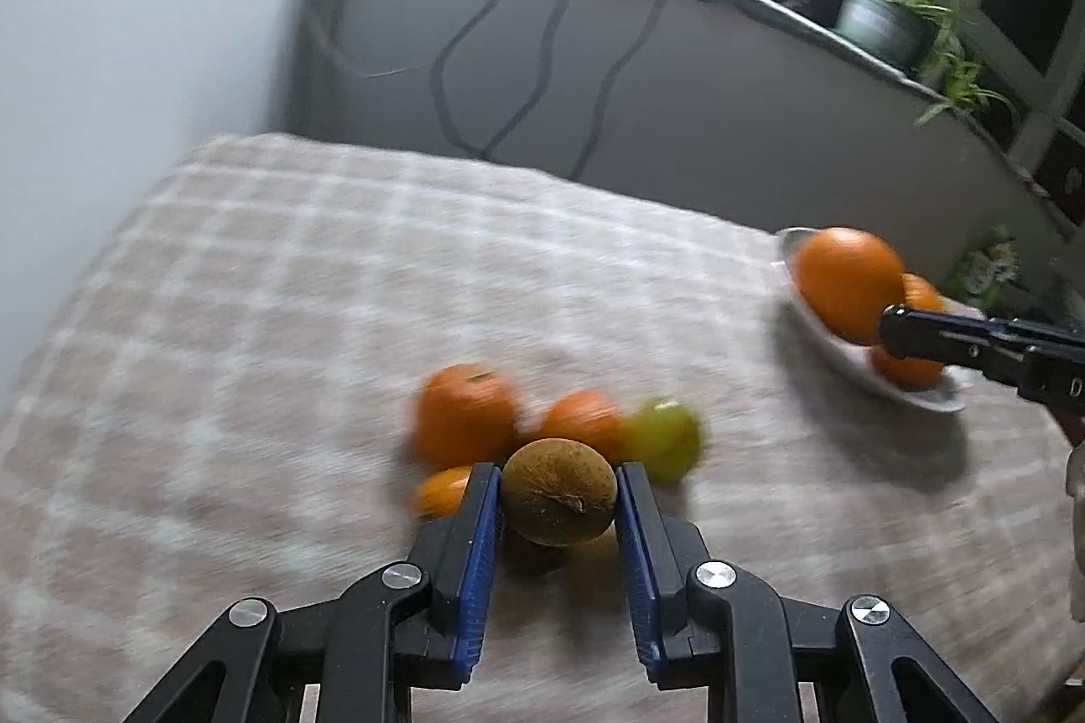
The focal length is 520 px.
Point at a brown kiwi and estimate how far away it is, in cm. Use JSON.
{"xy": [559, 491], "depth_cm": 10.7}
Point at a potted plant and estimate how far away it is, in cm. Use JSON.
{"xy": [895, 7], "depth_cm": 52.3}
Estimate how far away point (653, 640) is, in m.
0.07
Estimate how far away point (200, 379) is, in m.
0.17
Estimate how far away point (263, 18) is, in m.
0.35
